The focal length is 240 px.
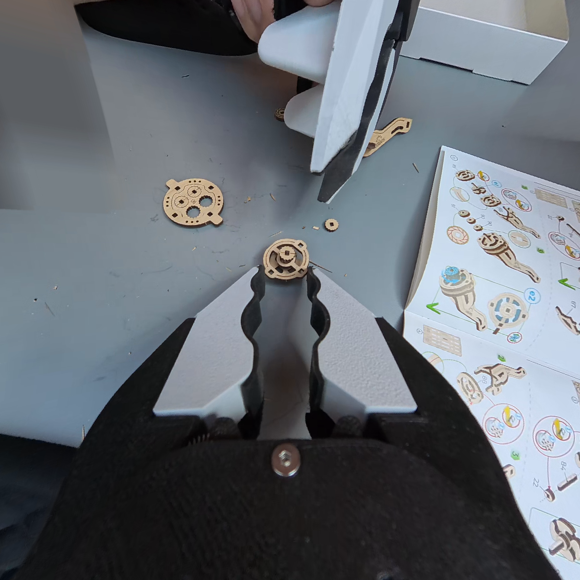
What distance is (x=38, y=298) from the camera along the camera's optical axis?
14.8 cm

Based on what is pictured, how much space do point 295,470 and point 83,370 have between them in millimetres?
148

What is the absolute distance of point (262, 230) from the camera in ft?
0.567

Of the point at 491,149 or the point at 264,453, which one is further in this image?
the point at 491,149

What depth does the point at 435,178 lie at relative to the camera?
195 mm

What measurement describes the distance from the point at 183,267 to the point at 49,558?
13.7 centimetres

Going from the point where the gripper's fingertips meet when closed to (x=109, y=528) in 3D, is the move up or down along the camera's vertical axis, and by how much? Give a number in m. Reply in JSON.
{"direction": "down", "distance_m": 0.054}

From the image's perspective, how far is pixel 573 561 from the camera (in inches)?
4.78

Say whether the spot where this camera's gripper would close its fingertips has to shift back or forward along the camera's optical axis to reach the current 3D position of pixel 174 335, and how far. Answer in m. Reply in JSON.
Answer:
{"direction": "back", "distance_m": 0.066}

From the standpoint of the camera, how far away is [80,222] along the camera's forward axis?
166 mm

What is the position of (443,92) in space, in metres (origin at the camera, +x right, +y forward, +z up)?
(0.144, 0.228, 0.185)

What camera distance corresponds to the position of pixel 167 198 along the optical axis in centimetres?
17.2

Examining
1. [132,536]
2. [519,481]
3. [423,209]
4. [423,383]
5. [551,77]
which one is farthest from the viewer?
[551,77]

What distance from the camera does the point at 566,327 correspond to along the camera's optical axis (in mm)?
148

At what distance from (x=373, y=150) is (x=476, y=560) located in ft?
0.741

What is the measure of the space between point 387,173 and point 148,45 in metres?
0.247

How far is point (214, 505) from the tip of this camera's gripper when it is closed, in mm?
121

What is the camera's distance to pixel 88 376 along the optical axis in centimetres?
13.7

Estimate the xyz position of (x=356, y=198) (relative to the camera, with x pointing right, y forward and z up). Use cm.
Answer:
(5.1, 18.6, 7.0)

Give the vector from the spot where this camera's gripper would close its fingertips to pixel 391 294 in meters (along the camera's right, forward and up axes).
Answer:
(0.070, 0.011, -0.016)

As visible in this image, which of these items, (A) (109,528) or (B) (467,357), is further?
(B) (467,357)

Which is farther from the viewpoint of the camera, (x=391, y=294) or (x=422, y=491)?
(x=391, y=294)

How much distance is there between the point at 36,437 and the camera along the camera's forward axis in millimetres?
127

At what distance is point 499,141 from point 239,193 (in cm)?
23.1

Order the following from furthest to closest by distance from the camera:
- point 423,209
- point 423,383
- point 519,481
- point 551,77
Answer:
1. point 551,77
2. point 423,209
3. point 519,481
4. point 423,383

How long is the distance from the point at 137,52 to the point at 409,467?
1.125 ft

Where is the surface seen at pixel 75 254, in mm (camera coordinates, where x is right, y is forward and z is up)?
(-139, 159, 23)
